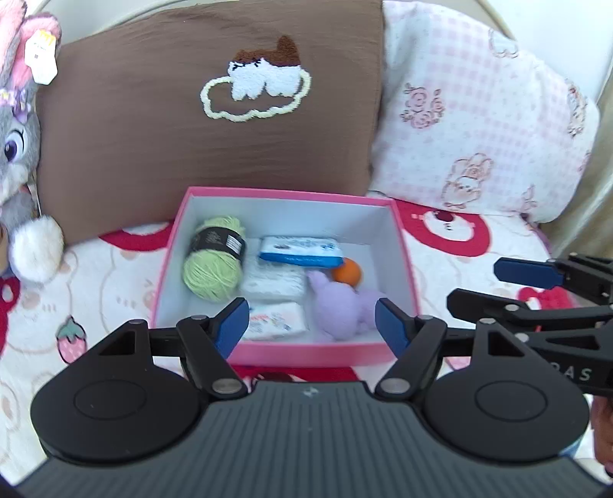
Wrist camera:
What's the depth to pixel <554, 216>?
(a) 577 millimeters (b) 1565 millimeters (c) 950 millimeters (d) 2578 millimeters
(a) 577 millimeters
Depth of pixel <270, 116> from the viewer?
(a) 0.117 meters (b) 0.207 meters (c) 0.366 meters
(c) 0.366 meters
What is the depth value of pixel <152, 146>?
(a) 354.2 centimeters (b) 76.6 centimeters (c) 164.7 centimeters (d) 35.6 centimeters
(d) 35.6 centimeters
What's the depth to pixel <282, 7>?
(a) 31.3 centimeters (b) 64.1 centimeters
(a) 31.3 centimeters
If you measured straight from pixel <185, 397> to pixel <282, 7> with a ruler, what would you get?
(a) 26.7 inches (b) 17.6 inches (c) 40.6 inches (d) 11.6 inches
(b) 17.6 inches
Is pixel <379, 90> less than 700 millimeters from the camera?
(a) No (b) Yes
(b) Yes
